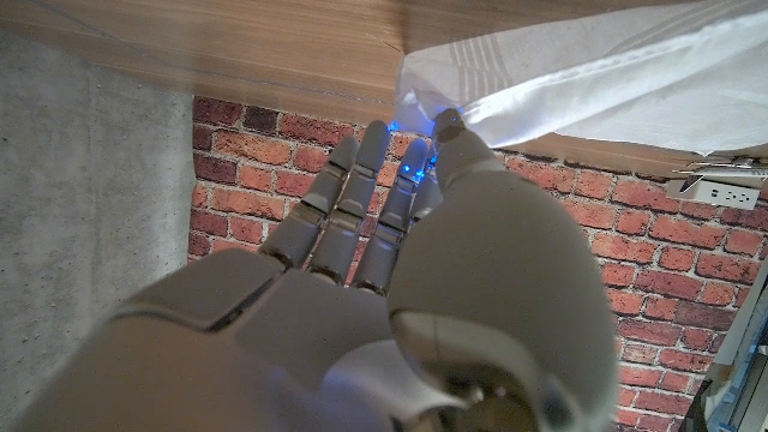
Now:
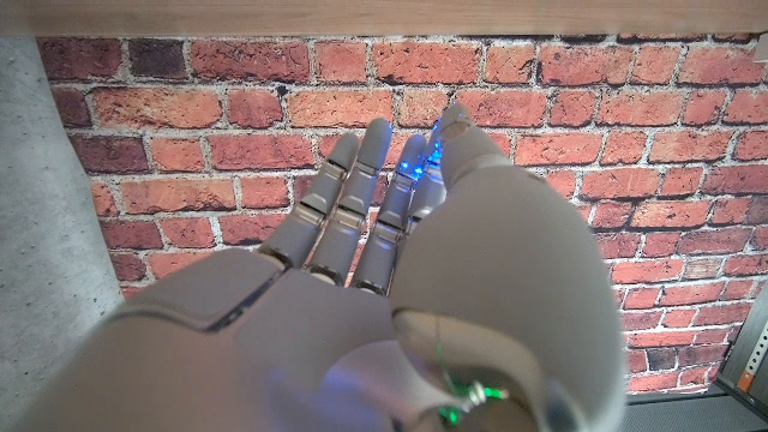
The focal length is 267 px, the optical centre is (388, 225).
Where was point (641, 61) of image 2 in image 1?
[582, 180]
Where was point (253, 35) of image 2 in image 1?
[322, 117]
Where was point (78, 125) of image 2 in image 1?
[202, 148]
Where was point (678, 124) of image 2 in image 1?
[613, 230]
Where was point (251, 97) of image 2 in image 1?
[311, 152]
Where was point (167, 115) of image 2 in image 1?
[256, 153]
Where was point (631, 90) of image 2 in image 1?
[575, 198]
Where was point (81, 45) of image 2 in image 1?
[219, 104]
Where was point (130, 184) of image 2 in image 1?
[220, 190]
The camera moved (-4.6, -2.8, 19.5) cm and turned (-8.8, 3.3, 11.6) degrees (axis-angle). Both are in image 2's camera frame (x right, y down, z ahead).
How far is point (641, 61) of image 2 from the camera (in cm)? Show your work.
In image 1: (582, 180)
Lens distortion: small, but non-square pixels can throw off triangulation
Depth by eye ~ 49.8 cm
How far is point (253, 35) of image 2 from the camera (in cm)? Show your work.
In image 1: (322, 117)
Lens distortion: small, but non-square pixels can throw off triangulation
Depth by eye ~ 42.3 cm
